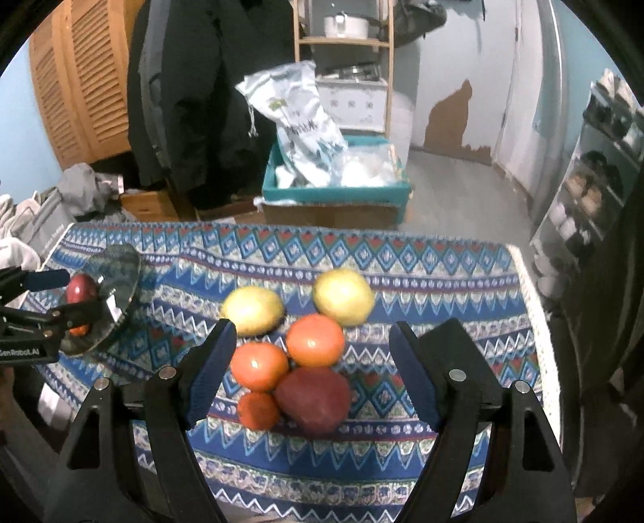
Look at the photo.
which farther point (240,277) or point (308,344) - Point (240,277)
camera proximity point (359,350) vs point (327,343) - Point (327,343)
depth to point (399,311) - 325 millimetres
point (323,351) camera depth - 248 millimetres
